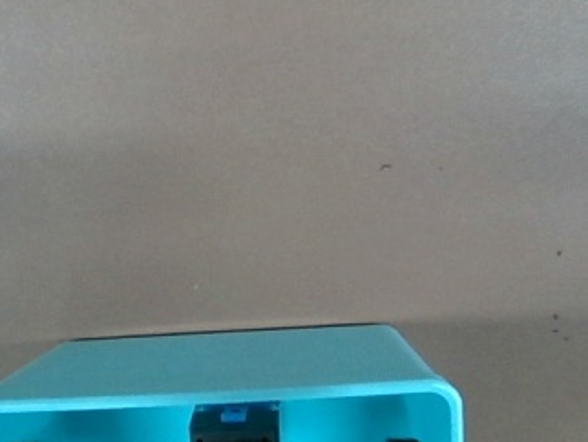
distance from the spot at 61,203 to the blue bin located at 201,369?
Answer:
~8.5 centimeters
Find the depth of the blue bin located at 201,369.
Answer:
~21.6 centimeters
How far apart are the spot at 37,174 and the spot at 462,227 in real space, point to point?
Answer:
~15.4 centimeters
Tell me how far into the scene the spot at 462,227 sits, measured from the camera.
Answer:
~25.5 centimeters
